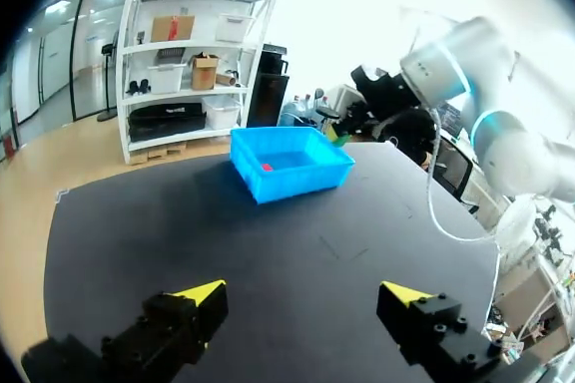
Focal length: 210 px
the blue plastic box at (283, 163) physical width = 0.253 metres
